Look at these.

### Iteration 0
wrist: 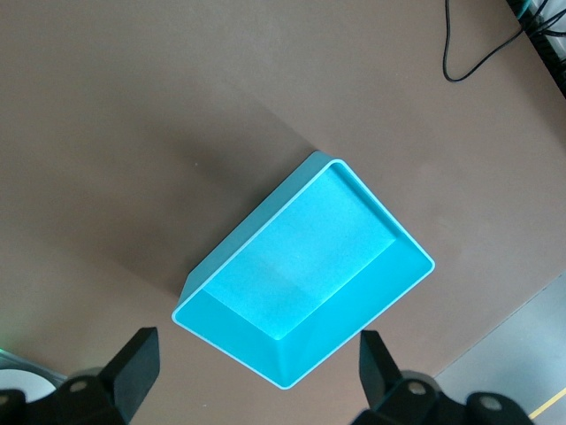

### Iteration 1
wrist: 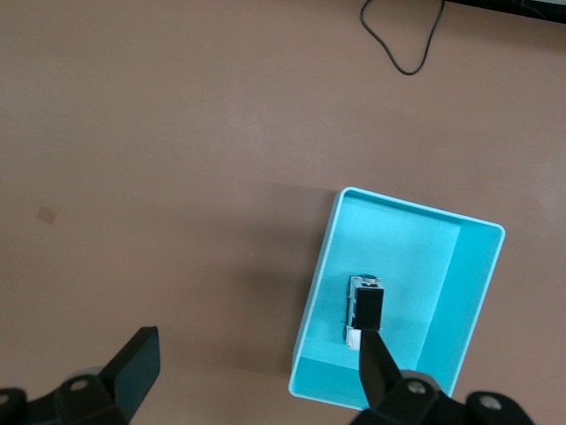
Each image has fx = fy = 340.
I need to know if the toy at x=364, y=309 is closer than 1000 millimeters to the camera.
Yes.
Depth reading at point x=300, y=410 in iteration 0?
731 millimeters.
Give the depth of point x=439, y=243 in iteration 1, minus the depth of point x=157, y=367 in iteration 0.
431 millimeters.
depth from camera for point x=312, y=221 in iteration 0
561 millimeters.
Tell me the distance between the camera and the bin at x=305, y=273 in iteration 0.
597 millimeters.
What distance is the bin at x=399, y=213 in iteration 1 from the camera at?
574 millimeters.
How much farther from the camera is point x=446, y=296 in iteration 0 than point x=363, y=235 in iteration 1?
91 millimeters.
